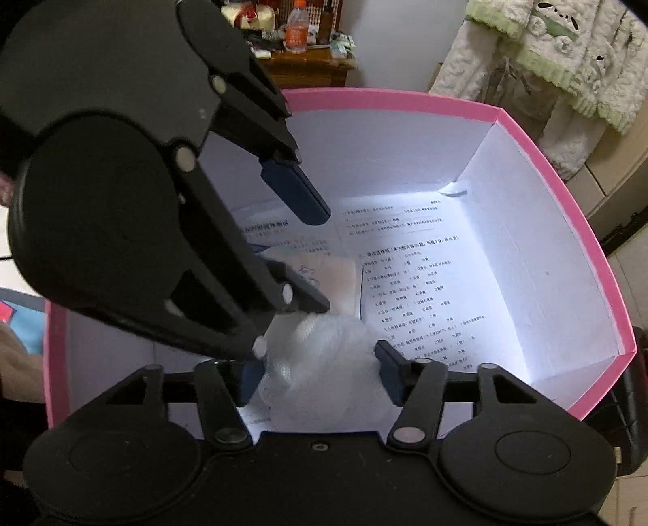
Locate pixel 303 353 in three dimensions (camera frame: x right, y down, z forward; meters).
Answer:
(-0.007, 0.031, 0.129)

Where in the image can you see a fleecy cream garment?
(567, 44)

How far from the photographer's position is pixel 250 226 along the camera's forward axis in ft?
0.766

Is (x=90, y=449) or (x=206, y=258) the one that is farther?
(x=206, y=258)

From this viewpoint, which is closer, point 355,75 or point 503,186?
point 503,186

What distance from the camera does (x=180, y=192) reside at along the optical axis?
0.245 ft

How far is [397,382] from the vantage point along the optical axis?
98mm

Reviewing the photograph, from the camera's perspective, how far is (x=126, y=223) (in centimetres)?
5.5

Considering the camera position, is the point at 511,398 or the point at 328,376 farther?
the point at 328,376

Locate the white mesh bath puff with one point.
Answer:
(324,364)

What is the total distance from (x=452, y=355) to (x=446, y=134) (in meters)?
0.172

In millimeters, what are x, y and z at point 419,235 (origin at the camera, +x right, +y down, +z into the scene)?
(87, -40, 251)

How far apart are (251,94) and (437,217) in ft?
0.676

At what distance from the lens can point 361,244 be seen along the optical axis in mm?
240

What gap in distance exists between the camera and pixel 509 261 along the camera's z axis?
0.219 m

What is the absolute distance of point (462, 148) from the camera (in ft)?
0.715

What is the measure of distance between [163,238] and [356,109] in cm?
15.2

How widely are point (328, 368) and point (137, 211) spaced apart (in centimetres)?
10.2

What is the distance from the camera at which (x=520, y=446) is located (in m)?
0.045
